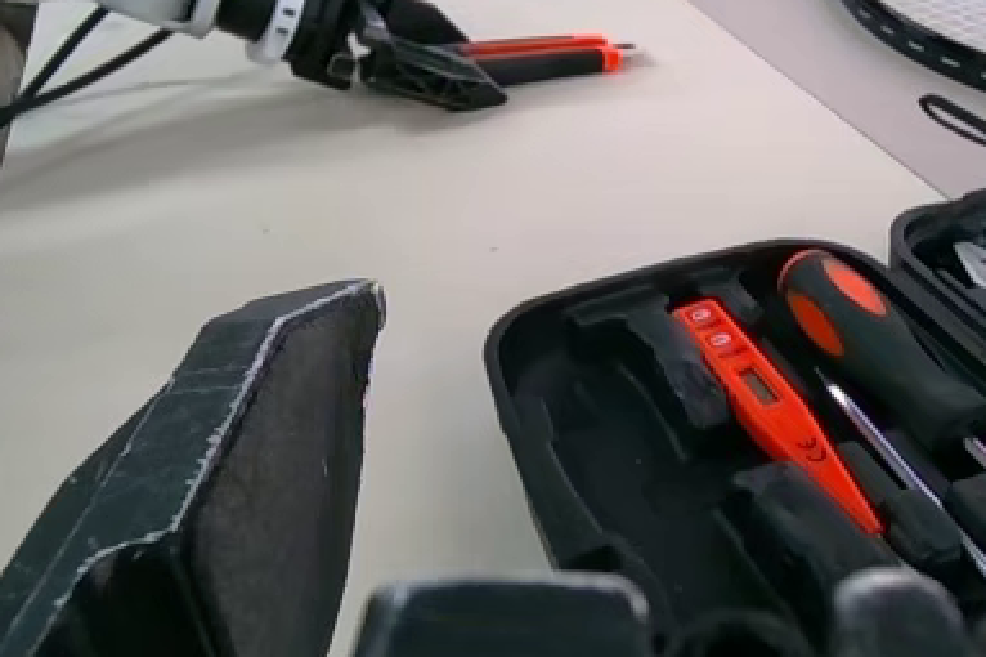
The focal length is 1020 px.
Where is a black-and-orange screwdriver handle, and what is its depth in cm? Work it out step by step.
Position in the image: (773, 408)
Endpoints: (755, 441), (804, 399)
Span in the image = √((804 - 755)² + (441 - 399)²) = 65 px
Actual span ≈ 1.9 cm
Depth = focal length · actual span / span in the image = 1020 · 1.9 / 65 = 29.8 cm
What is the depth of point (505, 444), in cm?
31.2
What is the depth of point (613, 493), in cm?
27.8
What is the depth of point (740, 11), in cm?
67.0
